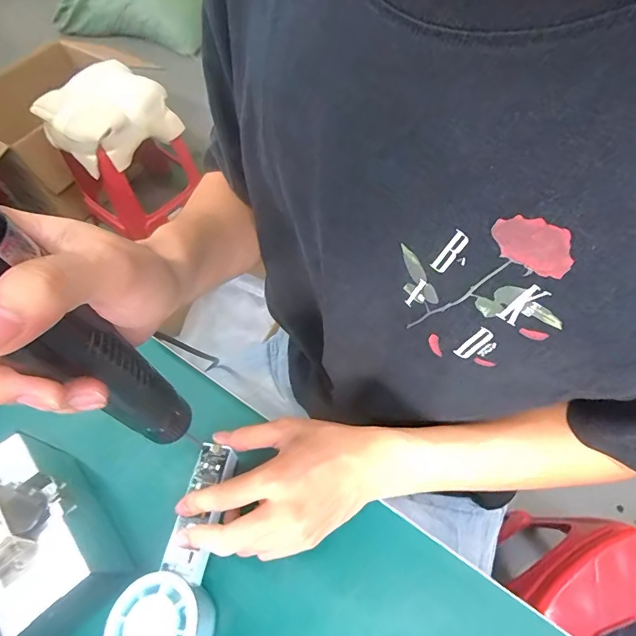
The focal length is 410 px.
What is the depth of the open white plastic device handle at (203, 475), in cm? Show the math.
Opposite edges: (220, 444), (180, 576)
Physical size ~ 10.7 cm
Size in pixels = sqrt((220 - 180)**2 + (576 - 444)**2) = 138 px
Depth = focal length * physical size / size in pixels = 410 * 10.7 / 138 = 31.8 cm
